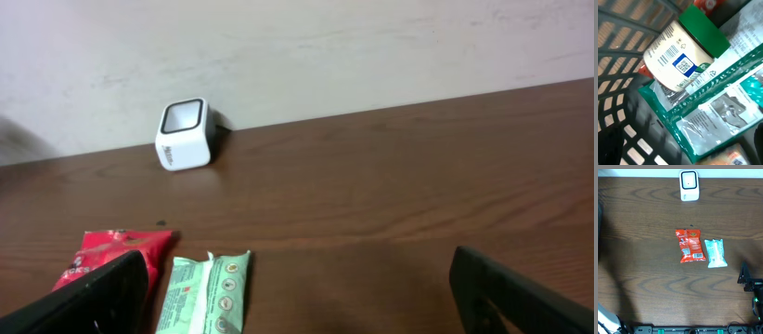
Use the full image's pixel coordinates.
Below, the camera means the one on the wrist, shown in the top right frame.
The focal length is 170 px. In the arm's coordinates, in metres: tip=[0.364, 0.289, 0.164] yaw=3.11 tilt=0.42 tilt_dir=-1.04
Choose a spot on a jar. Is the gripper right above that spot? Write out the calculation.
Jar: pixel (675, 57)
Spot straight below the gripper: (710, 88)
Gap right in the image ≈ -0.030 m
Gap up in the image ≈ 0.041 m
Image right, in the arm's axes = (cos(yaw), sin(yaw)) = (cos(3.11), sin(3.11)) = (-1.000, 0.032)
Image up, in the arm's axes = (-sin(yaw), cos(yaw)) = (-0.032, -1.000)
Move = gap right × image right + gap up × image up = -0.030 × (-1.000, 0.032) + 0.041 × (-0.032, -1.000) = (0.029, -0.042) m
Target = tip + move = (0.364, 0.289) + (0.029, -0.042) = (0.393, 0.247) m
Distance to move = √(0.029² + (-0.042)²) = 0.051 m
Lined up (within 0.02 m)? 0.051 ≥ 0.02, so no
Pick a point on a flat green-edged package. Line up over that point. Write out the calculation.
Flat green-edged package: pixel (754, 87)
Spot straight below the gripper: (710, 88)
Gap right in the image ≈ 0.055 m
Gap up in the image ≈ 0.003 m
Image right, in the arm's axes = (cos(yaw), sin(yaw)) = (cos(3.11), sin(3.11)) = (-1.000, 0.032)
Image up, in the arm's axes = (-sin(yaw), cos(yaw)) = (-0.032, -1.000)
Move = gap right × image right + gap up × image up = 0.055 × (-1.000, 0.032) + 0.003 × (-0.032, -1.000) = (-0.055, -0.001) m
Target = tip + move = (0.364, 0.289) + (-0.055, -0.001) = (0.309, 0.288) m
Distance to move = √((-0.055)² + (-0.001)²) = 0.055 m
Lined up already (within 0.02 m)? 0.055 ≥ 0.02, so no
